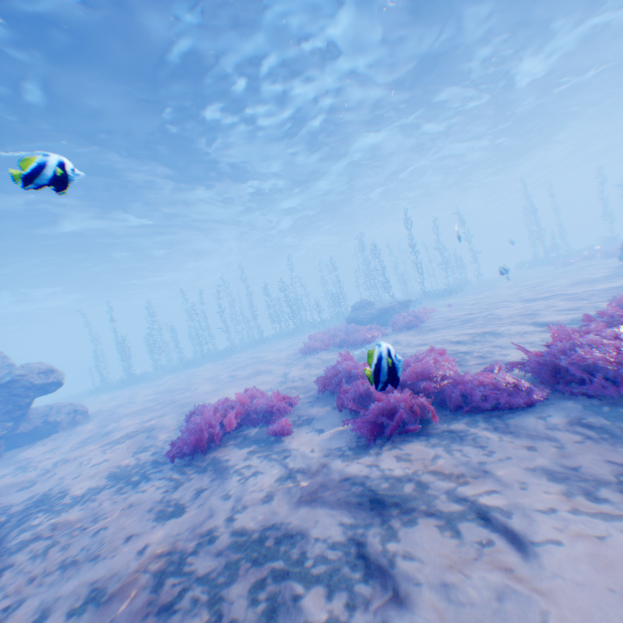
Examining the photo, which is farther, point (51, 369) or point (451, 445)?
point (51, 369)

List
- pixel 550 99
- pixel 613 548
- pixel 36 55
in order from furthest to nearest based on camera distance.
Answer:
pixel 550 99
pixel 36 55
pixel 613 548

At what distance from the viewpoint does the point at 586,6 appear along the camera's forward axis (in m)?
15.3

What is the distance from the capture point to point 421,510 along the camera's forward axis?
9.35 ft

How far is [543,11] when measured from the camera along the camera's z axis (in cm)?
1482

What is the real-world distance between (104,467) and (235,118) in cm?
1651

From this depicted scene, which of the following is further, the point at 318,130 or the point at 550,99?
the point at 550,99

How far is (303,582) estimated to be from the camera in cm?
245

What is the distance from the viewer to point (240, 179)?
23094 millimetres

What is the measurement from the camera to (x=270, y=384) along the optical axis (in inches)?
412

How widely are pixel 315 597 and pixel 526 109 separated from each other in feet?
110

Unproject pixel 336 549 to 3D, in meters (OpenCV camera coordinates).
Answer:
(0.21, 2.05, 2.68)

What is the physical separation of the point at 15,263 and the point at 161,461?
31.4m

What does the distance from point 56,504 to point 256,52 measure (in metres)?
15.8

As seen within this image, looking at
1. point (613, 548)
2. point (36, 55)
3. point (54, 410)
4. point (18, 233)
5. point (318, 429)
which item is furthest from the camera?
point (18, 233)

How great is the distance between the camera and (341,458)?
165 inches

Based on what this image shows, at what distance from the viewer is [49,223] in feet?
71.0

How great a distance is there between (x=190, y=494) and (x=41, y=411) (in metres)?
13.6

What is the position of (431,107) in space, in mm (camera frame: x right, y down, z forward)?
(7930, -13452, 20547)

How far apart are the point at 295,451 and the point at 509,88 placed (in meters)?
27.1

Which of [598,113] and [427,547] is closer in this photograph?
[427,547]

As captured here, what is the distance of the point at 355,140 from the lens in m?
22.1

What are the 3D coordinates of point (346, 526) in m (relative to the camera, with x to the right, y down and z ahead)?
(0.32, 2.01, 2.92)
